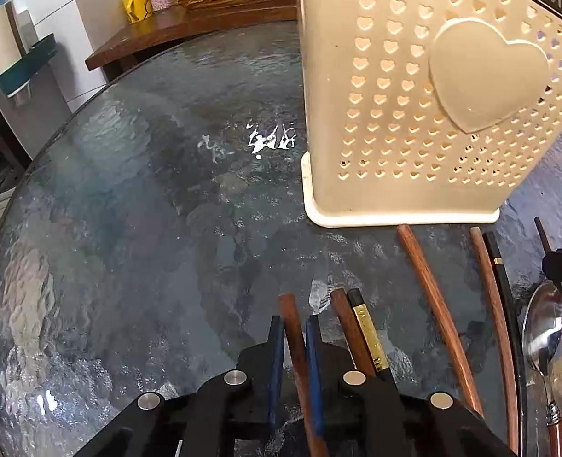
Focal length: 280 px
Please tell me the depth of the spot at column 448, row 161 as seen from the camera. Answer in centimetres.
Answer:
11.1 centimetres.
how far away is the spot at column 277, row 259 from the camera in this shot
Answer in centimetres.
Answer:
14.8 centimetres.
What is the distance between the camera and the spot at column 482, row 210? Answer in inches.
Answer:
5.7 inches.
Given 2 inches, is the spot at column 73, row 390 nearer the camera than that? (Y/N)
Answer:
N.
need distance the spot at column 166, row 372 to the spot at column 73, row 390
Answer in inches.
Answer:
2.7 inches.
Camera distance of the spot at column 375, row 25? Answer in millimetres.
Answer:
64 millimetres.
